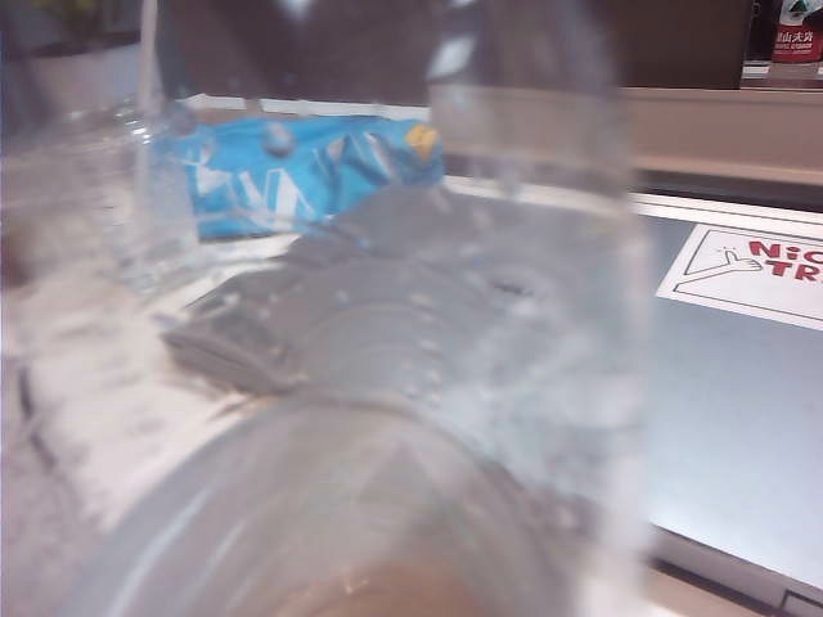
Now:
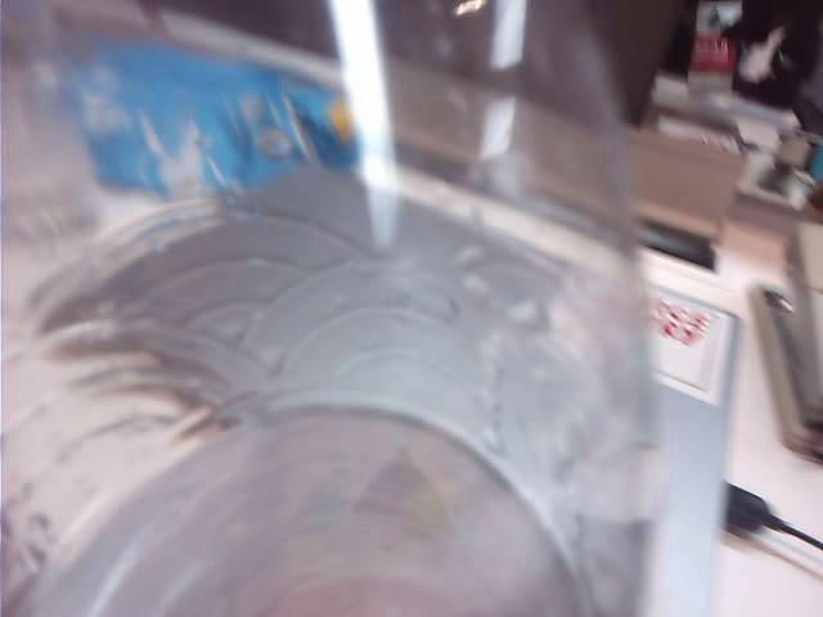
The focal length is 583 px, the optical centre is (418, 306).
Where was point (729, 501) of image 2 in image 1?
out of view
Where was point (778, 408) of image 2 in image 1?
out of view
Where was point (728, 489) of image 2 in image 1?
out of view
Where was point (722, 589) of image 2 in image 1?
out of view
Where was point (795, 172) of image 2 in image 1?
out of view
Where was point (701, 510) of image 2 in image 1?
out of view
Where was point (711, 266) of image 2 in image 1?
out of view
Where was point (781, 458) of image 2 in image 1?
out of view
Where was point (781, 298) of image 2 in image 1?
out of view
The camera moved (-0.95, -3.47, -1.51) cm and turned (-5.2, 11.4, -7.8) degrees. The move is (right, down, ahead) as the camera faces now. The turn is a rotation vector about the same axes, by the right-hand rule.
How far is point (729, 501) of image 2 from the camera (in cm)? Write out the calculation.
In image 1: out of view, so can't triangulate
Estimated depth ≈ 25.4 cm
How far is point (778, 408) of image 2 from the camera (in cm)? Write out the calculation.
In image 1: out of view, so can't triangulate
Estimated depth ≈ 32.2 cm
